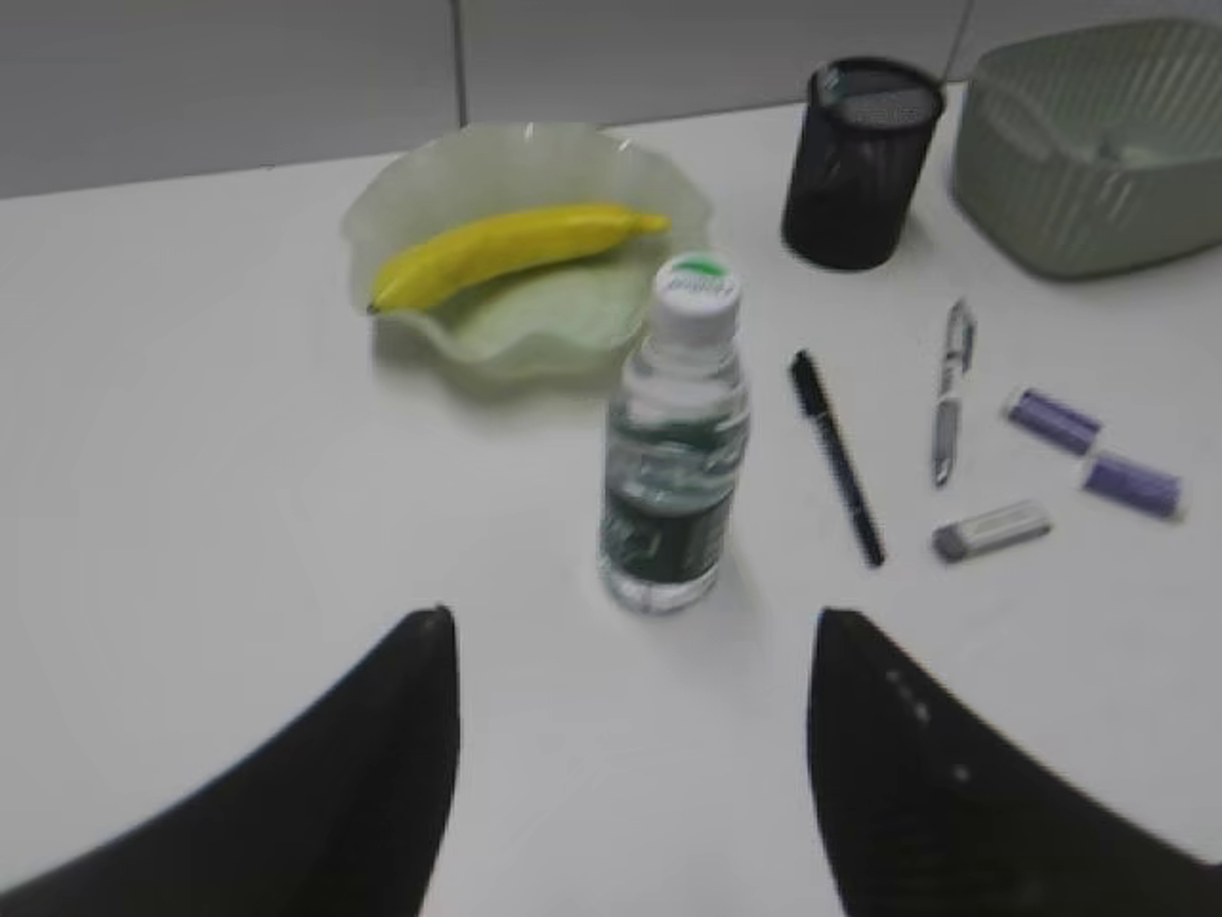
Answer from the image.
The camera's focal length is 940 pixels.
Q1. how wide the bottle at (673, 470) is? In cm, please.
A1. 5.6 cm

Q2. How far from the camera would you say the bottle at (673, 470) is? In cm, please.
A2. 36.0 cm

